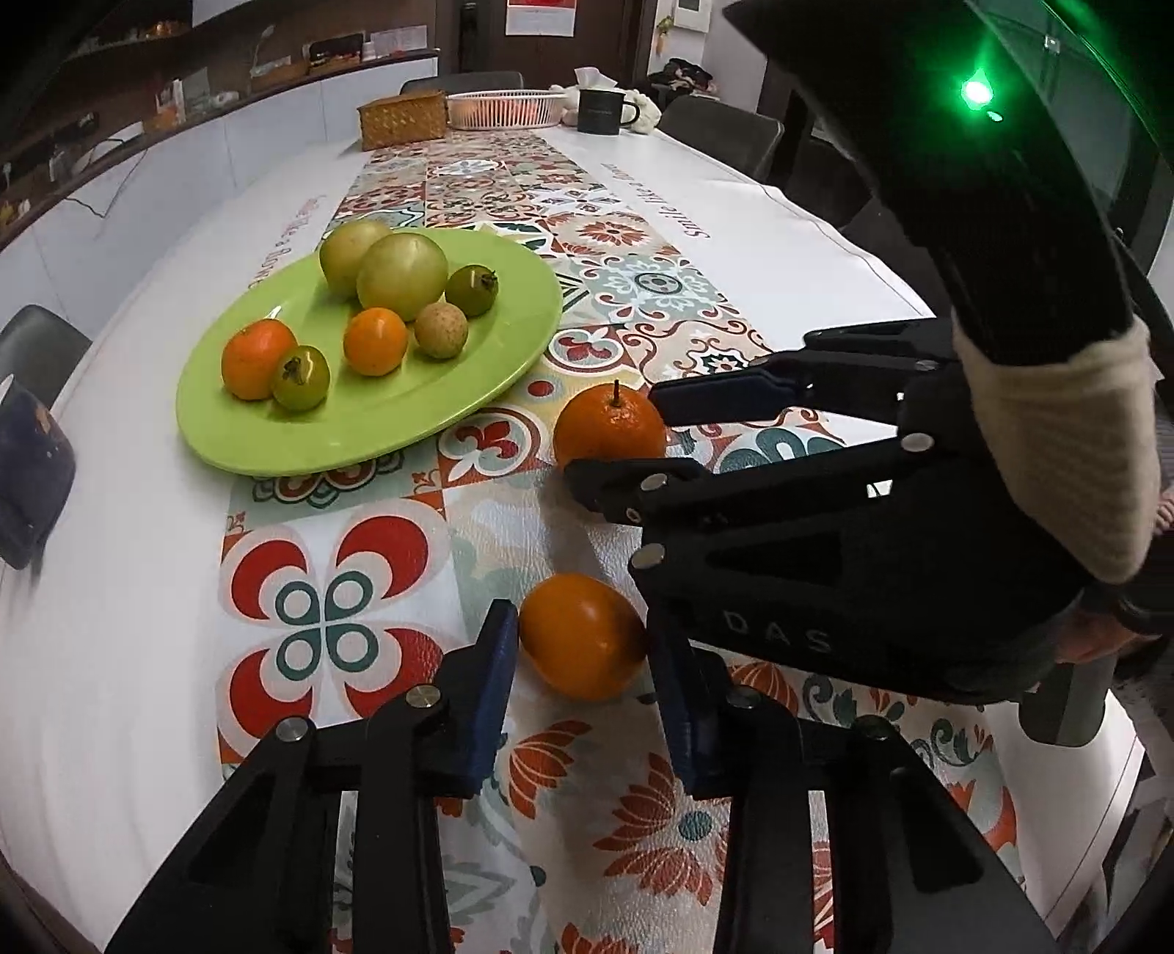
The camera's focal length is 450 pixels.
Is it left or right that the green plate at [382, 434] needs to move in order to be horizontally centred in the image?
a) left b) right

b) right

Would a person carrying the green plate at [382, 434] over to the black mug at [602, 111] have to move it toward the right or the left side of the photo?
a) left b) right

b) right

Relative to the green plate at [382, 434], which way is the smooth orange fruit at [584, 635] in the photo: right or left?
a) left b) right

b) right

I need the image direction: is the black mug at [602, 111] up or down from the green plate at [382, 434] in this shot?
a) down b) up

b) up

